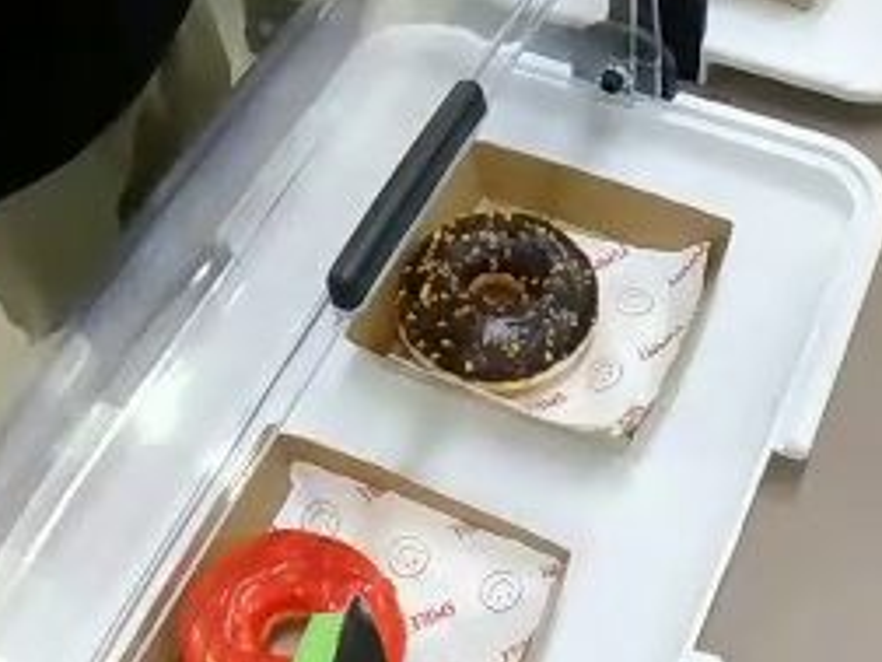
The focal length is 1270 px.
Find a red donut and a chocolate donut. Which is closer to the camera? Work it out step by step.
Red donut: at (278, 579), depth: about 48.3 cm
Chocolate donut: at (495, 292), depth: about 57.8 cm
Depths: 48.3 < 57.8
Answer: red donut
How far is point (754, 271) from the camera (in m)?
0.613
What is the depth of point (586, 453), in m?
0.557
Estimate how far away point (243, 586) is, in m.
0.478
